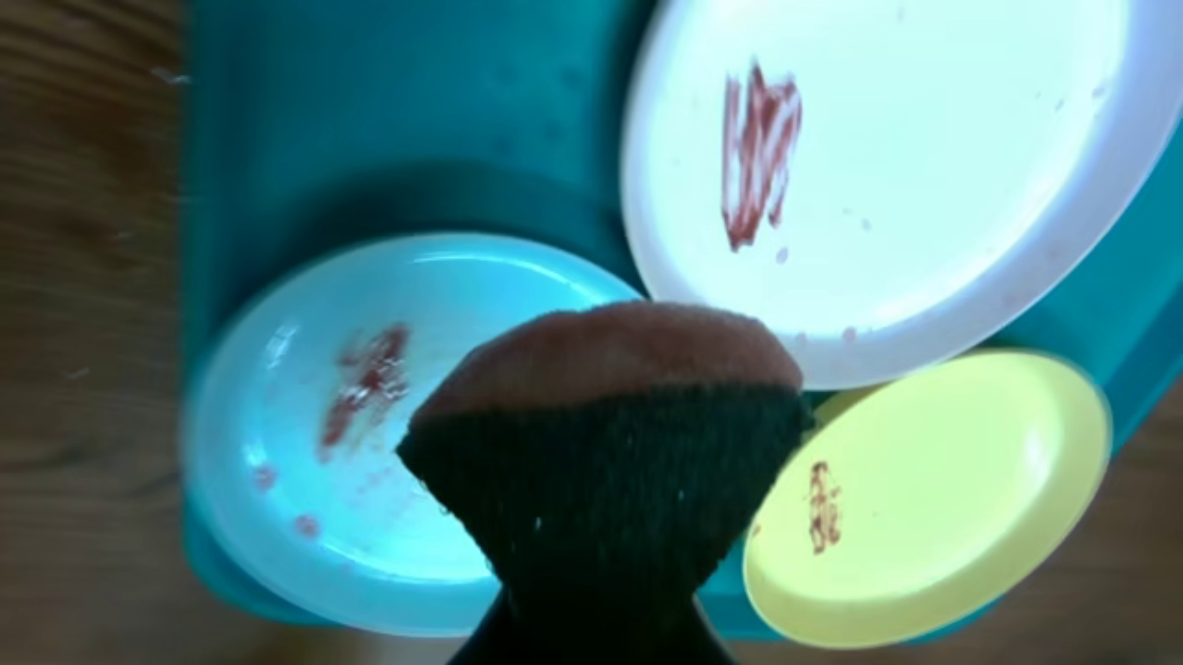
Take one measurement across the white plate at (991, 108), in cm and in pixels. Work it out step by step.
Real span ≈ 17.8 cm
Edge pixels: (623, 194), (1132, 194)
Span in pixels = 1132 - 623 = 509 px
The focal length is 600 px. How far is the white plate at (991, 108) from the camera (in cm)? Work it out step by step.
Depth = focal length · real span / span in pixels = 600 · 17.8 / 509 = 21.0 cm
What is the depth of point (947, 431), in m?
0.290
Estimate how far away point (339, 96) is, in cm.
17.9
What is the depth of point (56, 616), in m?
0.252
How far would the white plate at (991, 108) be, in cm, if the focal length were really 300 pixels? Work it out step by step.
Depth = focal length · real span / span in pixels = 300 · 17.8 / 509 = 10.5 cm
